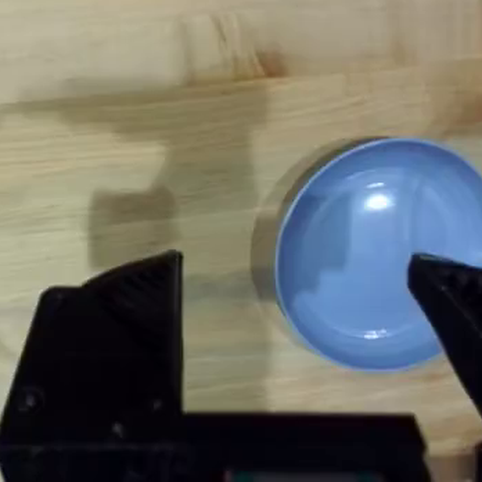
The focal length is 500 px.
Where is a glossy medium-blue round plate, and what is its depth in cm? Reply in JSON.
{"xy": [395, 202], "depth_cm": 38.3}
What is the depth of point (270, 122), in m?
0.366
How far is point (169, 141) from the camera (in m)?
0.362
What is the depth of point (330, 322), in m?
0.393
